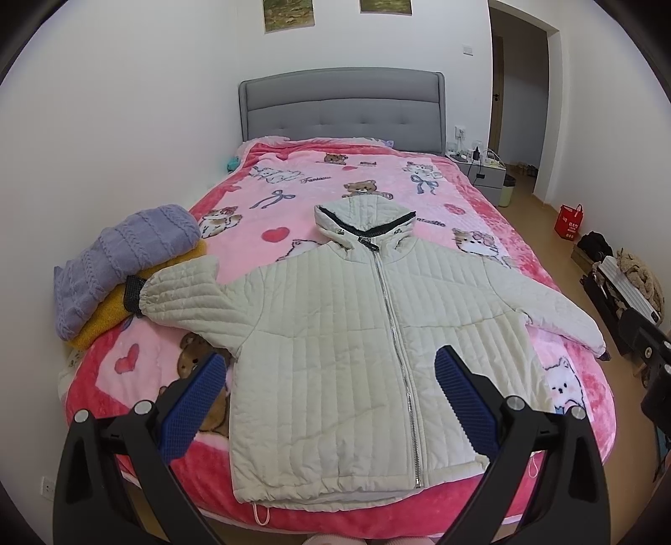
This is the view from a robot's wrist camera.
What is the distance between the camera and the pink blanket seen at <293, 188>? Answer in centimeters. Somewhere near 106.8cm.
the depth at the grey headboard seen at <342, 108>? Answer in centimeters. I'd estimate 160.1cm.
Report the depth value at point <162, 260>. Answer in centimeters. Roughly 57.7cm.
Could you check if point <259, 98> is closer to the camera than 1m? no
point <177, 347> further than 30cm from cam yes
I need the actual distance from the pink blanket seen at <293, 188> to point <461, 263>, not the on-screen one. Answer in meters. It comes to 0.784m.
